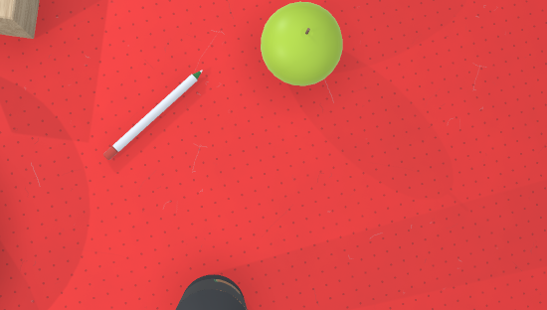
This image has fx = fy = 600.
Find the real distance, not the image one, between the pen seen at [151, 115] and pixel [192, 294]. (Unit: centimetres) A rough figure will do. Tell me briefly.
Somewhere around 19 cm.
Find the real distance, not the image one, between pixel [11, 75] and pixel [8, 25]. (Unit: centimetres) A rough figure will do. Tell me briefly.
Somewhere around 5 cm.
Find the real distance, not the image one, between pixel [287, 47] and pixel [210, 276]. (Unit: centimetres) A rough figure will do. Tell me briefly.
Somewhere around 21 cm.
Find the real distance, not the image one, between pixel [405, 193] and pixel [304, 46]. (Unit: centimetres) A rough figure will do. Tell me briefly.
Somewhere around 18 cm.
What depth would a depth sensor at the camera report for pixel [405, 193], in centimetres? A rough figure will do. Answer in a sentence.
It's 58 cm away.
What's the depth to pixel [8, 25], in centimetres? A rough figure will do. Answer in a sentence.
I'd estimate 52 cm.
